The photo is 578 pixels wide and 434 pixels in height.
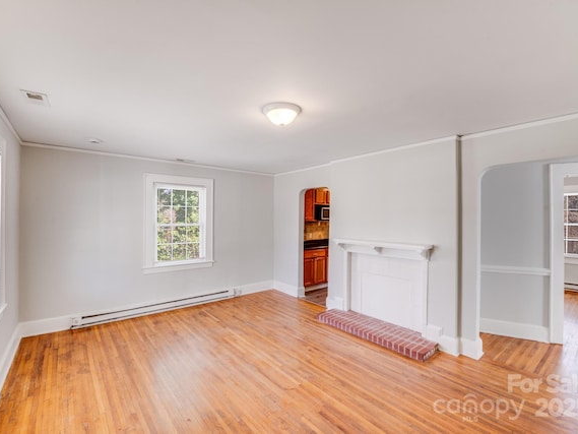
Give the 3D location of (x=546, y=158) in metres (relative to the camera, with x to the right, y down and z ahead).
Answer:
(2.41, -0.55, 2.67)

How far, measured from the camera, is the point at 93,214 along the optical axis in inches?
160

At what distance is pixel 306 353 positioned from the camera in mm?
3210

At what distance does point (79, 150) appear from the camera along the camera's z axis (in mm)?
3959

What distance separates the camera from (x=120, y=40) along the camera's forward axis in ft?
4.99

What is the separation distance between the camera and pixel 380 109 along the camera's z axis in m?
2.47

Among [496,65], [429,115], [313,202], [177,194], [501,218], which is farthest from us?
[313,202]

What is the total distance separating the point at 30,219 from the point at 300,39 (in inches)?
162

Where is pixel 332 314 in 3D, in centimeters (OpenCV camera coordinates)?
(65, 145, 420)

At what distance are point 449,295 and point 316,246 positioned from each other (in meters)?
3.11

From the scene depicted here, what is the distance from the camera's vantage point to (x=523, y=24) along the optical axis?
1.38m

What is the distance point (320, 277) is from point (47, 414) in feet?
15.4

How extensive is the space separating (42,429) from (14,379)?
39.5 inches

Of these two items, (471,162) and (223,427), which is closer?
(223,427)

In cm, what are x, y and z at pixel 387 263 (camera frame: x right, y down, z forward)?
(137, 65, 394)

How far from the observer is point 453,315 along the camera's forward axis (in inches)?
126

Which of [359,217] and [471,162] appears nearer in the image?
[471,162]

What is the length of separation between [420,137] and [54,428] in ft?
14.0

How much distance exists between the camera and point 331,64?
1762 mm

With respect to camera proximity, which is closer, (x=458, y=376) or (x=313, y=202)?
(x=458, y=376)

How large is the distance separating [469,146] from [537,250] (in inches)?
65.5

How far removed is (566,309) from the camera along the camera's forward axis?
4.63 meters

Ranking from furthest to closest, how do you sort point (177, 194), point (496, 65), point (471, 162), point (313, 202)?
point (313, 202) → point (177, 194) → point (471, 162) → point (496, 65)
